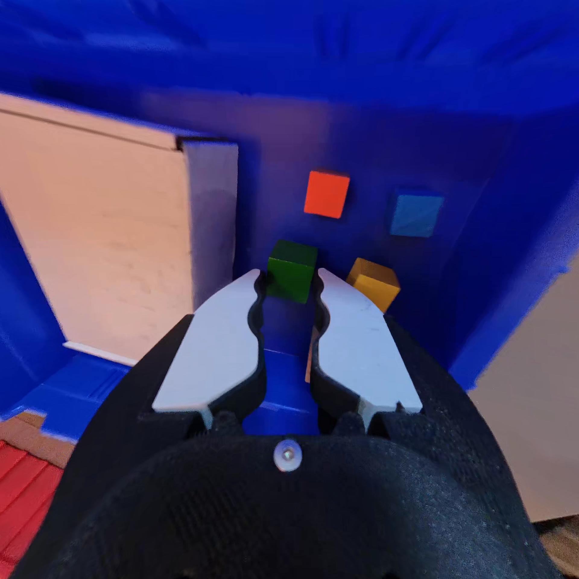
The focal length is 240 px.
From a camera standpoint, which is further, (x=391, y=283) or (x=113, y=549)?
(x=391, y=283)

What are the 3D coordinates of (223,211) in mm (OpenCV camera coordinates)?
(-39, -45, 141)

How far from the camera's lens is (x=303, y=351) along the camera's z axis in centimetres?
21.4

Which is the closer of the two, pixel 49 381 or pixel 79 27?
pixel 79 27

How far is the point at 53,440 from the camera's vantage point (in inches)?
12.00

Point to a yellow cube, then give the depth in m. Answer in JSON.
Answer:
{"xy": [372, 283], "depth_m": 0.141}

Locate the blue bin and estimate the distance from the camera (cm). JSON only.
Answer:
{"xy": [344, 62], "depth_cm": 7.9}

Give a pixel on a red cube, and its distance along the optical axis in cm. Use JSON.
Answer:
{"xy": [327, 194], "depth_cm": 12.5}

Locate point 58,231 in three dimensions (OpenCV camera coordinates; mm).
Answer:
(-123, -31, 130)

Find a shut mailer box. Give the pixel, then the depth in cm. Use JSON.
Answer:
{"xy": [94, 235], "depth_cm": 12.7}

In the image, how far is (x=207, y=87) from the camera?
4.84 inches

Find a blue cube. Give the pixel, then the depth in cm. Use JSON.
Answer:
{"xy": [415, 214], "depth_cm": 12.2}

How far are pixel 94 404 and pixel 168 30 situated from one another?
0.707 feet

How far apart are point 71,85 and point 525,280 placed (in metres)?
0.252

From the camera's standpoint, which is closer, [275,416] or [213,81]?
[213,81]

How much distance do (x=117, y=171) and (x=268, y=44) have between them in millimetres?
80

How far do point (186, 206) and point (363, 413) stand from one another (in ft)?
0.349

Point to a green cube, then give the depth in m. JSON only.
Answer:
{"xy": [292, 257], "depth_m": 0.130}

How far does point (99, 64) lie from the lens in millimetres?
109

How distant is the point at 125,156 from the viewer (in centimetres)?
10.2

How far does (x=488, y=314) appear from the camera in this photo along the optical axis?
114 millimetres

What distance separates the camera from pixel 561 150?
90 mm

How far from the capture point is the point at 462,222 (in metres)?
0.139
